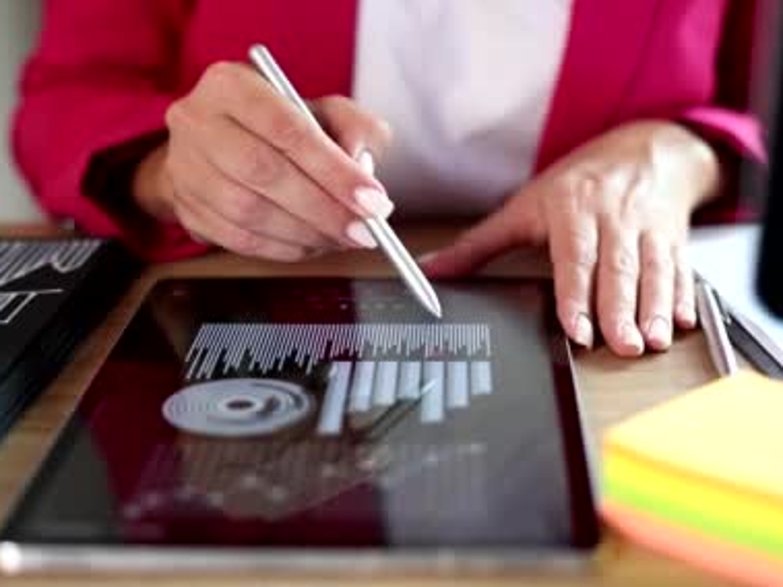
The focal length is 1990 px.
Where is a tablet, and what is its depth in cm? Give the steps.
Location: (321, 435)
Edges: (44, 459), (577, 414)
Span in the image = sqrt((577 - 44)^2 + (459 - 414)^2) = 535 px
Real span: about 17.3 cm
Depth = focal length * real span / span in the image = 1990 * 17.3 / 535 = 64.3 cm
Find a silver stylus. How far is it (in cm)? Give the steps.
Location: (372, 222)
Edges: (255, 44), (441, 315)
Span in the image = sqrt((441 - 255)^2 + (315 - 44)^2) = 329 px
Real span: about 12.7 cm
Depth = focal length * real span / span in the image = 1990 * 12.7 / 329 = 76.8 cm
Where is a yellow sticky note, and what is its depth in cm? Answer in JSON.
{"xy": [777, 445], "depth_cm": 59.5}
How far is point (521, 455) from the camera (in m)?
0.633
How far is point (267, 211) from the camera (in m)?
0.815
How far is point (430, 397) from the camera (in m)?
0.673
